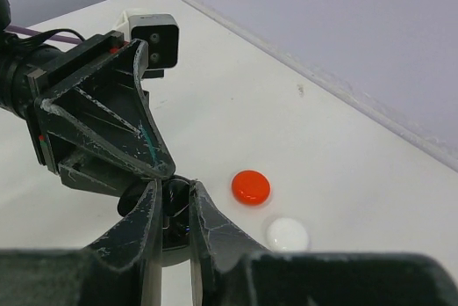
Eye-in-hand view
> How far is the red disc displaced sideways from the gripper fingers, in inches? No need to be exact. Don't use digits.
Four inches right.
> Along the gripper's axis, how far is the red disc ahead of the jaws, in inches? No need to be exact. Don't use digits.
Six inches.
